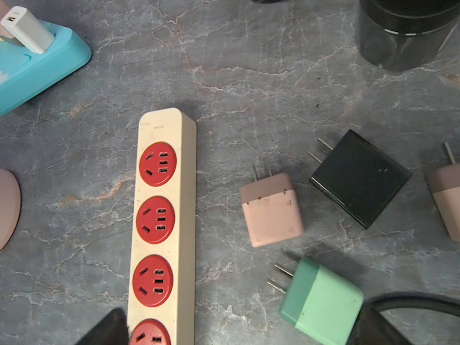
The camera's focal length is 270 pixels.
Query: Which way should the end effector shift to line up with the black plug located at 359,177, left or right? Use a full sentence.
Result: To grasp the black plug located at 359,177, the jaws have to slide right.
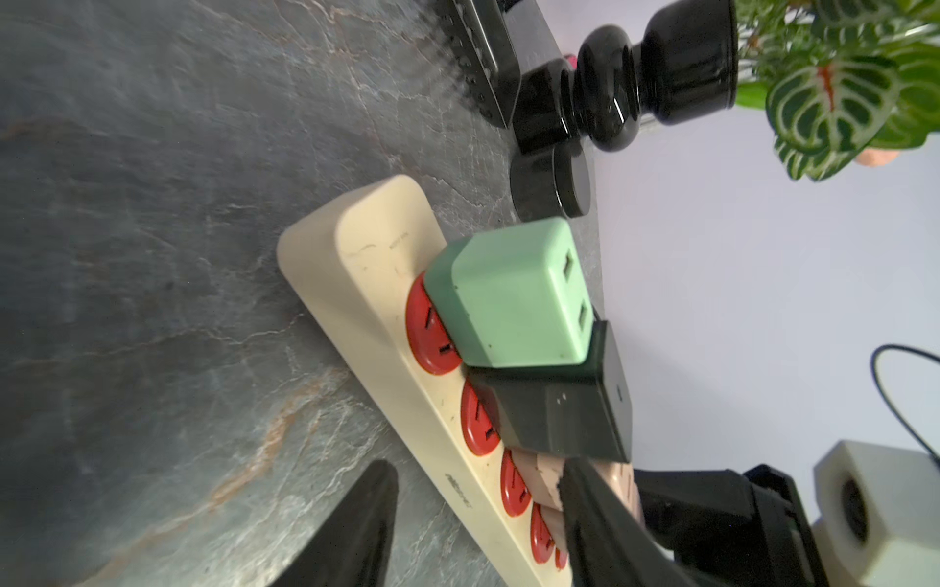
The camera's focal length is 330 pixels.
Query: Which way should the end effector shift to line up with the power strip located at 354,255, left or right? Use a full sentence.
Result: To grasp the power strip located at 354,255, the jaws have to slide left.
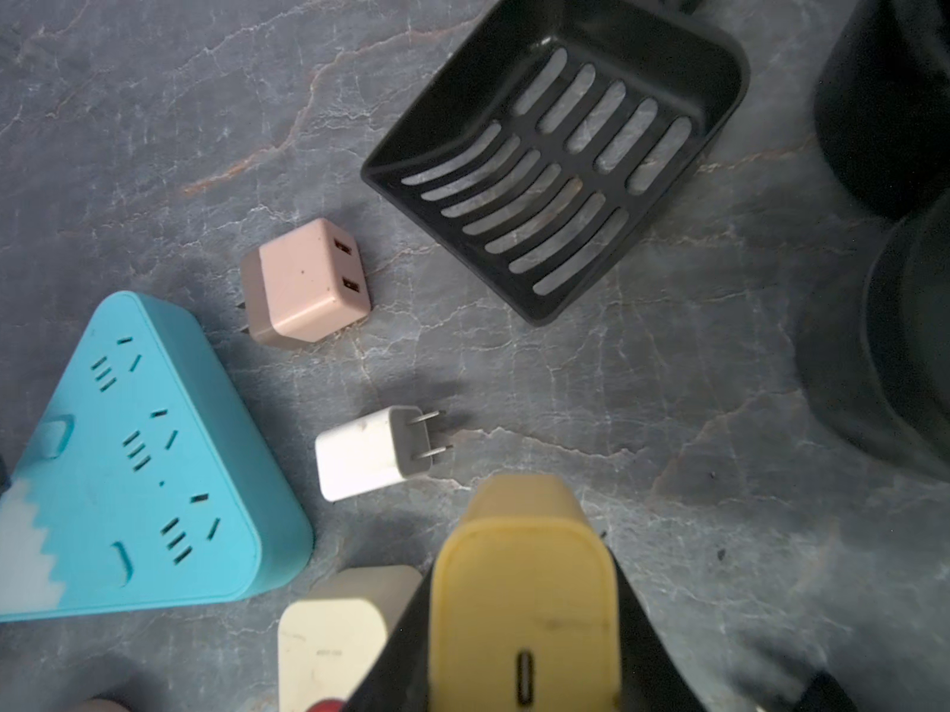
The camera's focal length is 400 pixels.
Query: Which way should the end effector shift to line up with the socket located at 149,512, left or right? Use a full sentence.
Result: To grasp the socket located at 149,512, the jaws have to slide left.
